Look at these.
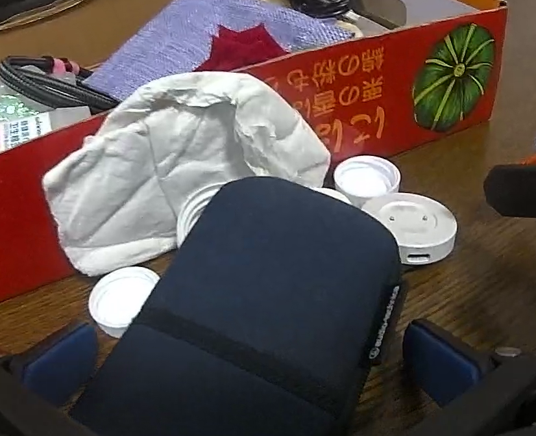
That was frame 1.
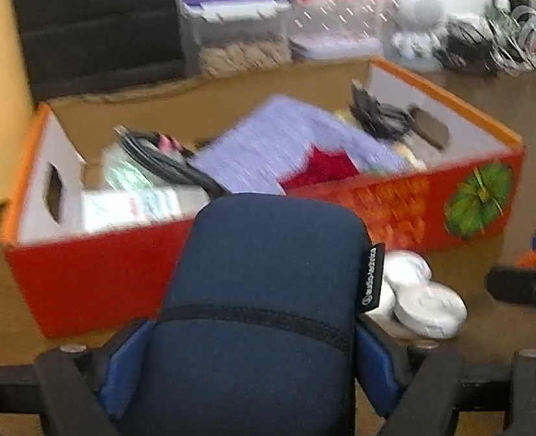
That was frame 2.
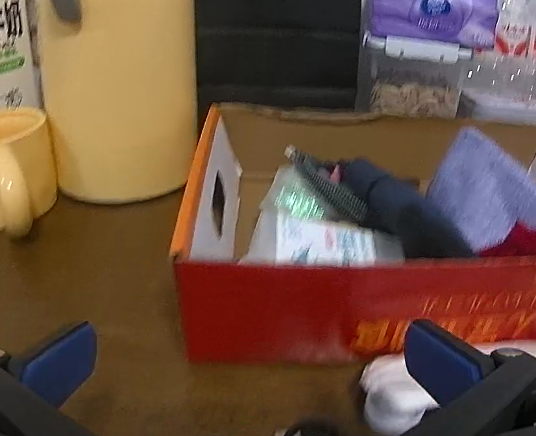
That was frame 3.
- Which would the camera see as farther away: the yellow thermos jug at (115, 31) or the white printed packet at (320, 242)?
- The yellow thermos jug
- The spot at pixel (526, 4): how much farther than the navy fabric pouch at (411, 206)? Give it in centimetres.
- Approximately 29.5 cm
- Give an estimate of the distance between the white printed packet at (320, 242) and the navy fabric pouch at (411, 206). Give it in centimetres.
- Approximately 5.3 cm
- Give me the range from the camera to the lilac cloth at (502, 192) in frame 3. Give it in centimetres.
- Approximately 30.4 cm
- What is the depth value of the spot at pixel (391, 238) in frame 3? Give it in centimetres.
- Approximately 26.8 cm
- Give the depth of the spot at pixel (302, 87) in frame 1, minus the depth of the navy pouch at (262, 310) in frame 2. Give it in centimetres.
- 5.7 cm
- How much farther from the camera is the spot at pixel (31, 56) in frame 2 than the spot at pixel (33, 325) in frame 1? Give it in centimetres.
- 28.4 cm
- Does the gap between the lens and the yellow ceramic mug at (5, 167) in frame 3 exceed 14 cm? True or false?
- True
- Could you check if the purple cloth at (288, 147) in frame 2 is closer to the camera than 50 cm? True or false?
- True
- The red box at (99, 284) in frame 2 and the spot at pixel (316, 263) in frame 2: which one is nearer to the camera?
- The spot at pixel (316, 263) in frame 2
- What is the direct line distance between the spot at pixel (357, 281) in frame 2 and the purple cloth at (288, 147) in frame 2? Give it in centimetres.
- Approximately 21.4 cm
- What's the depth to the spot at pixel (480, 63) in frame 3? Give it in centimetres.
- Approximately 55.9 cm
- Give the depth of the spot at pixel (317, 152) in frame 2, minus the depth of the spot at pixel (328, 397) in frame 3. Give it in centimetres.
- 5.6 cm
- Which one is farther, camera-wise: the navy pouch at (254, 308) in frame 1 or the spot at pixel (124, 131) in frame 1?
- The spot at pixel (124, 131) in frame 1
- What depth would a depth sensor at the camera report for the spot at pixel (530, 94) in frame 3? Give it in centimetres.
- Approximately 57.6 cm
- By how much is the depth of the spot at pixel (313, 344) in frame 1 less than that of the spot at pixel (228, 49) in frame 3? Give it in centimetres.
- 35.9 cm
